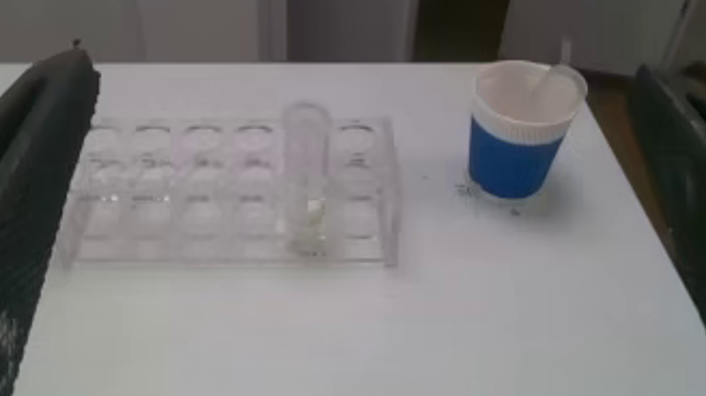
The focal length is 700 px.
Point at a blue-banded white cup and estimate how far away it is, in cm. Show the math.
Location: (526, 104)
Edge pixels: (513, 199), (534, 63)
Apparent size = sqrt((534 - 513)^2 + (199 - 63)^2) = 138 px
True size ≈ 10.3 cm
Depth = focal length * true size / apparent size = 700 * 10.3 / 138 = 52.2 cm
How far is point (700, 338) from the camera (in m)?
0.445
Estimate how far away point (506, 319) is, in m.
0.458
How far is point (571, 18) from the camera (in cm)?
170.7
